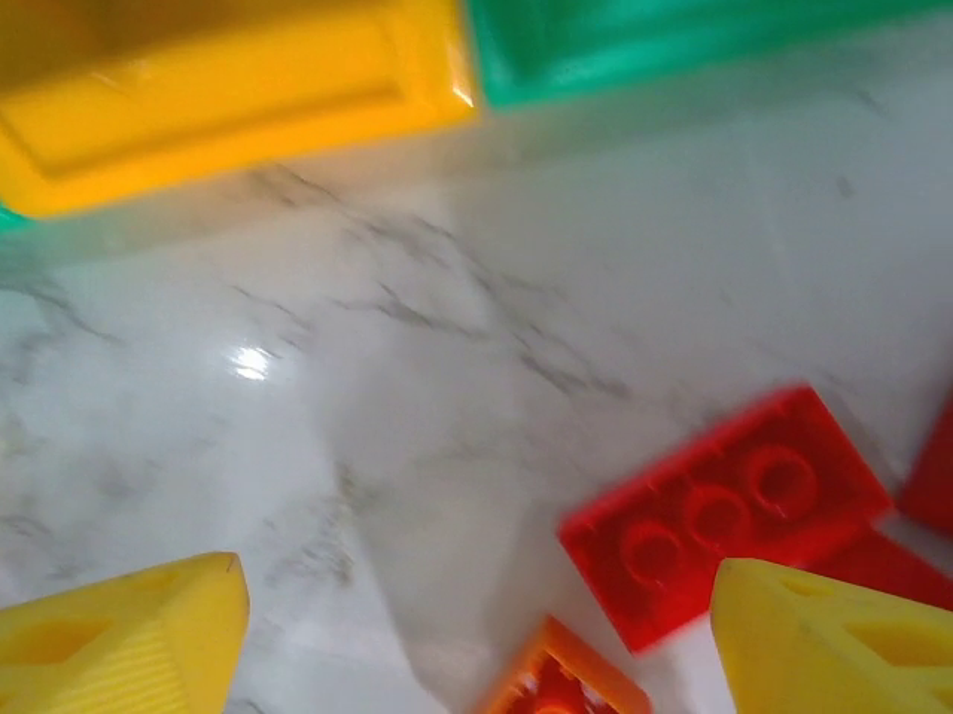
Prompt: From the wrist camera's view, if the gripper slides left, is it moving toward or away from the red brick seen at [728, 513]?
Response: away from

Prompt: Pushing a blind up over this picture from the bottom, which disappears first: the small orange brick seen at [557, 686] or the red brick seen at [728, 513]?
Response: the small orange brick

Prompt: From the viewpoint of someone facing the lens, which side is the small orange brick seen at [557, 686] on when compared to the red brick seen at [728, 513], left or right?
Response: right

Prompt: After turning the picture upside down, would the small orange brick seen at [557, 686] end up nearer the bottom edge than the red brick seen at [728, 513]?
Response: no

